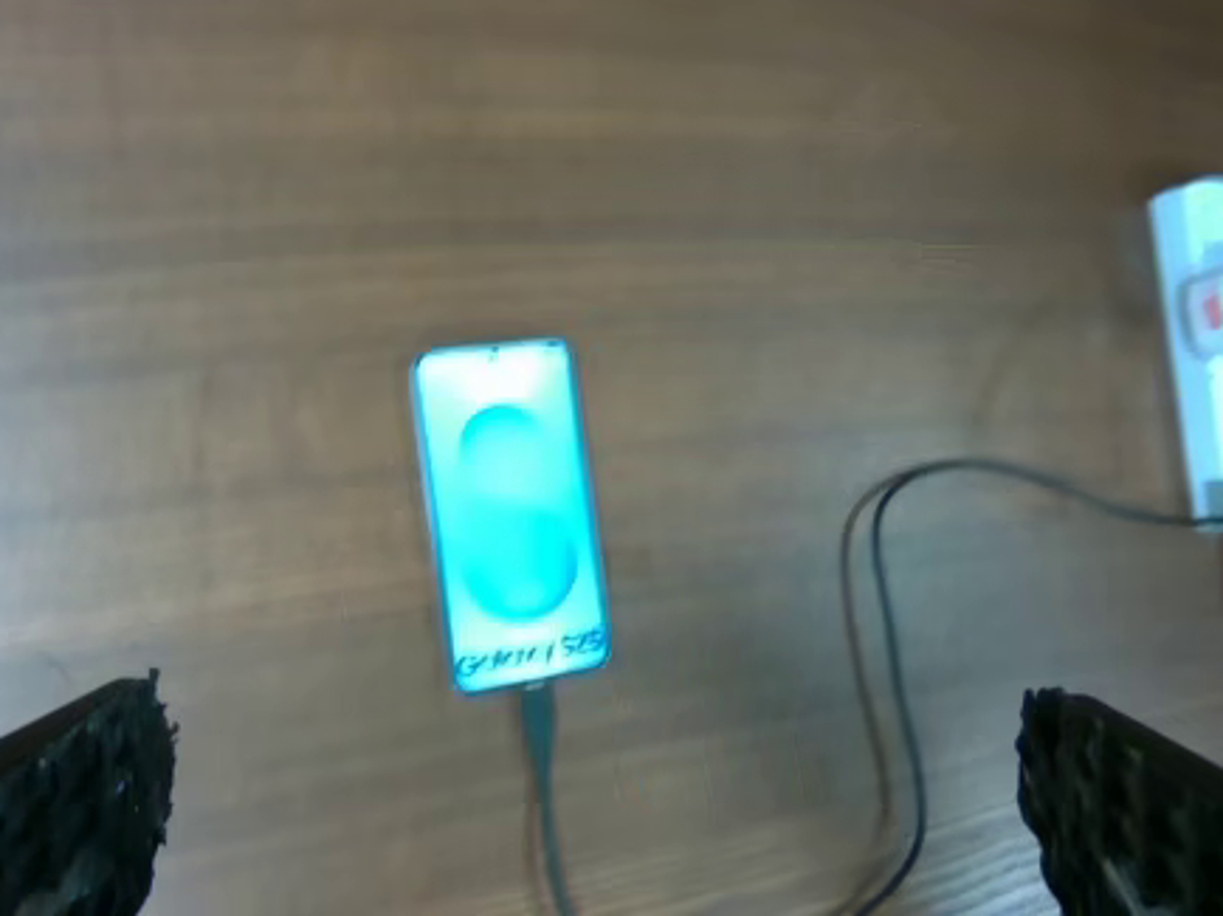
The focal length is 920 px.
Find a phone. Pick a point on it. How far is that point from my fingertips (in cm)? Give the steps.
Where the fingertips would meet: pixel (604, 735), depth ≈ 9.5 cm
Phone: pixel (503, 435), depth ≈ 39.9 cm
Forward = object depth − fingertip depth = 39.9 − 9.5 = 30.4 cm
Right of the fingertips ≈ -4.7 cm
Down from the fingertips ≈ -2.3 cm
Distance = √(forward² + right² + down²) = √(30.4² + (-4.7)² + (-2.3)²) = 30.8 cm
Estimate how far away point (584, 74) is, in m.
0.440
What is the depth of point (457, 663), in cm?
38.4
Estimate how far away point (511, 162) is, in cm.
42.3
